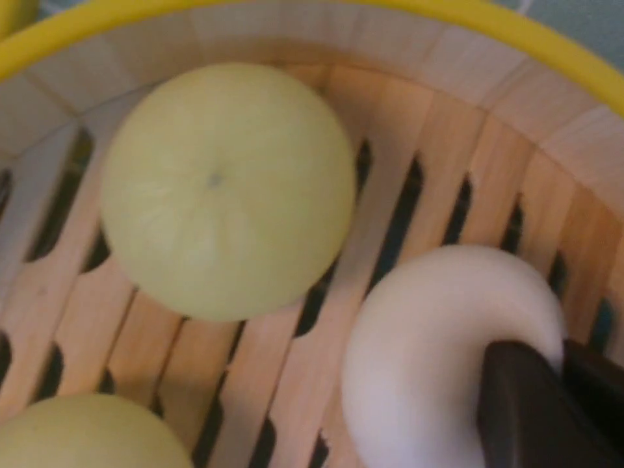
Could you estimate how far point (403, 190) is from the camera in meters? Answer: 0.144
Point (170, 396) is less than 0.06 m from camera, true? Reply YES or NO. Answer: NO
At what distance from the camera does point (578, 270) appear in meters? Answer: 0.143
